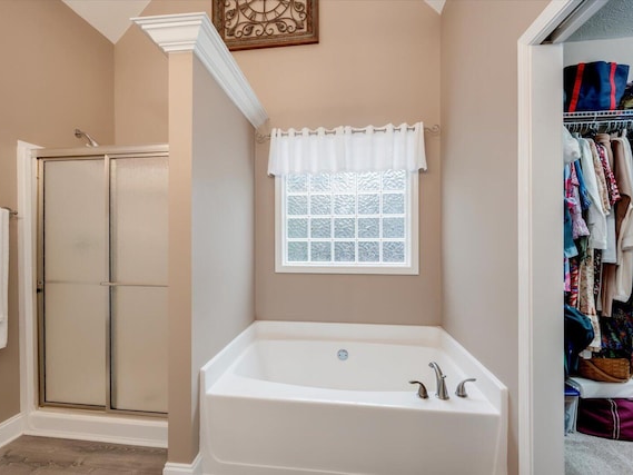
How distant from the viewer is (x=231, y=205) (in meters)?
2.02

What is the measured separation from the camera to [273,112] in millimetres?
2510

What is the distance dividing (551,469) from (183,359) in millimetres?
1651

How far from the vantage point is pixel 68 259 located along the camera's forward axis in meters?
1.96

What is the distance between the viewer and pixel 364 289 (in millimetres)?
2468

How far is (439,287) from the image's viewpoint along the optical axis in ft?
7.90

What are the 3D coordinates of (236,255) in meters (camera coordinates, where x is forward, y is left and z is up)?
(2.11, 0.55, -0.12)

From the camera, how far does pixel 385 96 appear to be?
243 centimetres

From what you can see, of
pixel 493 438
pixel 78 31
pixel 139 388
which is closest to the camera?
pixel 493 438

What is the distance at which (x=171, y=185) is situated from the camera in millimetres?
1490

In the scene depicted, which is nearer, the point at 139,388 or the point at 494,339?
the point at 494,339

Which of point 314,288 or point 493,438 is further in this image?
point 314,288

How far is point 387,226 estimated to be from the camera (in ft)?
8.26

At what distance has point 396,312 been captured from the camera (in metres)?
2.44

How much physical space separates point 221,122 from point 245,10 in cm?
137

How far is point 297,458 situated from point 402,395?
0.61 m

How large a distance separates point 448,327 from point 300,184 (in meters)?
1.55

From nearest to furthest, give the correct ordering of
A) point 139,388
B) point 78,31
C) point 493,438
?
point 493,438 → point 139,388 → point 78,31

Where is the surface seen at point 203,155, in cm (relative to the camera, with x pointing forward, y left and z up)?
(160, 59, 43)

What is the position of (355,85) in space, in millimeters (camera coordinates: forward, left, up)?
(2450, -300, 1192)

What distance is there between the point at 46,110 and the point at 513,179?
9.35 ft

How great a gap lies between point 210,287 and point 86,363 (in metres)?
1.06

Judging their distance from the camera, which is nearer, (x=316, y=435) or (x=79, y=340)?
(x=316, y=435)
